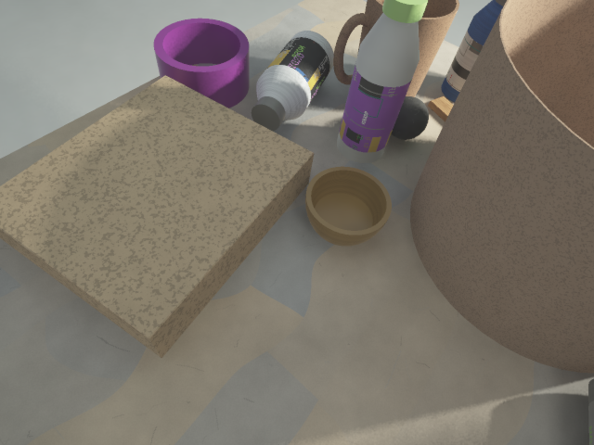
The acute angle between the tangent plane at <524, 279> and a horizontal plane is 89 deg.
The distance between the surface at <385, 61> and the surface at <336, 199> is 5in.
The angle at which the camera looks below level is 55 deg.
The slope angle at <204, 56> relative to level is 90 deg.
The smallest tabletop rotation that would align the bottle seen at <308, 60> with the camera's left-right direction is 67 deg.
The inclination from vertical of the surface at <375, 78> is 0 deg.
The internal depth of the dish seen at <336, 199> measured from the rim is 1in.
